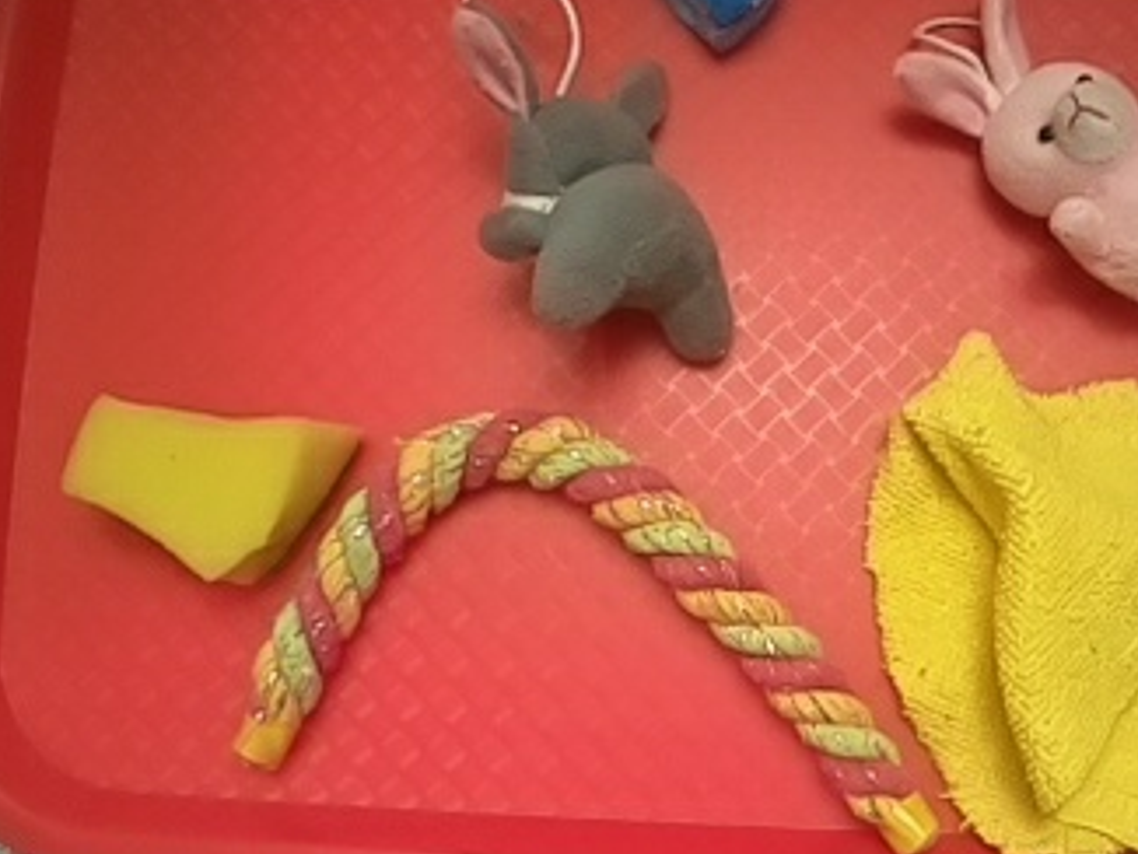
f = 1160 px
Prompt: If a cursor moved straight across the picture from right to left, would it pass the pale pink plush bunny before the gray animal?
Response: yes

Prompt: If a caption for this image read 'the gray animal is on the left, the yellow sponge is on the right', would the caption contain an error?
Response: yes

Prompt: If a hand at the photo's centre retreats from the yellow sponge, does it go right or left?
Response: right

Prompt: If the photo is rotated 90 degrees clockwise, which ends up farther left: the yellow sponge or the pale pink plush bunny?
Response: the yellow sponge

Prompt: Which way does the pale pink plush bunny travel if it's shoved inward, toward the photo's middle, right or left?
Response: left

